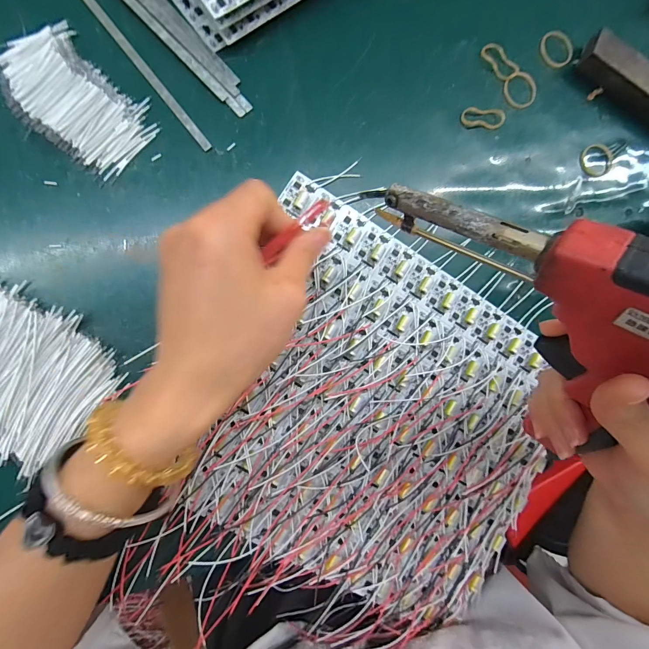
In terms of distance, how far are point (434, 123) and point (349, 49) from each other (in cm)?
9.0

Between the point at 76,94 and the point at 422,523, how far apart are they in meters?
0.387

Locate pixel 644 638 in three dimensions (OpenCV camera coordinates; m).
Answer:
(0.223, 0.218, 0.226)

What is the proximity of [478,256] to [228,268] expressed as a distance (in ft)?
0.428

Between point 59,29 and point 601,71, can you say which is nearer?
point 59,29

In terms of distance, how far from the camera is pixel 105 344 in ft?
0.722

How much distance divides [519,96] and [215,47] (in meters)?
0.251

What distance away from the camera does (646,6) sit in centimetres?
31.6

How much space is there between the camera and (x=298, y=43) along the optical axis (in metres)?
0.252

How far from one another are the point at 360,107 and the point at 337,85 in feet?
0.078

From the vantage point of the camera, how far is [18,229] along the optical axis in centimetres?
21.6

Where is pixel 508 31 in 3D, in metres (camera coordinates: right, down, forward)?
(0.158, -0.252, 0.279)

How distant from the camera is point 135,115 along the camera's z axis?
0.742 ft

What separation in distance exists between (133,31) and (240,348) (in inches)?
10.00

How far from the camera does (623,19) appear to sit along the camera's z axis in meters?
0.309

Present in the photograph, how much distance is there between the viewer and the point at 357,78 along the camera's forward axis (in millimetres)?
259

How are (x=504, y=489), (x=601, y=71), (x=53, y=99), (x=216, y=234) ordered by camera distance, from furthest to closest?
(x=601, y=71) > (x=504, y=489) > (x=53, y=99) > (x=216, y=234)

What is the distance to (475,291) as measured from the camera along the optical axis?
26.5 centimetres

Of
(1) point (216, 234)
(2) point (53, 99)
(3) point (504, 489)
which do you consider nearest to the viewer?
(1) point (216, 234)

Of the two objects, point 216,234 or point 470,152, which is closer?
point 216,234

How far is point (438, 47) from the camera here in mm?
269

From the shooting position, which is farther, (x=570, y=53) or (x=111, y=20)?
(x=570, y=53)

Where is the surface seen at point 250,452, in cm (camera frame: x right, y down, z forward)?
(-5.2, 8.9, 22.7)
